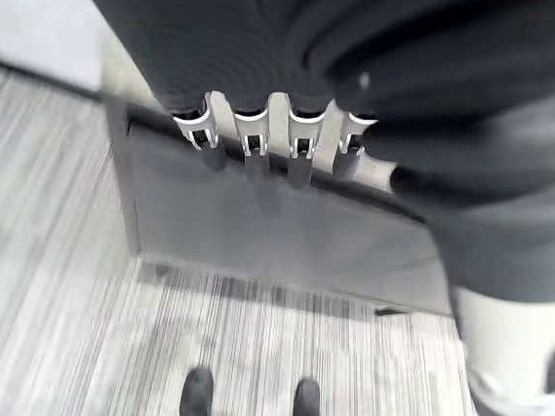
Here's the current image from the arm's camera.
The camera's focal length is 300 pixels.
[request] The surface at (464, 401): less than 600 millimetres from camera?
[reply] No.
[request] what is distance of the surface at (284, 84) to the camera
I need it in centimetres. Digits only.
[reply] 8.3
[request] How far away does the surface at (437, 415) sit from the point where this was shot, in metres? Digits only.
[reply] 0.886
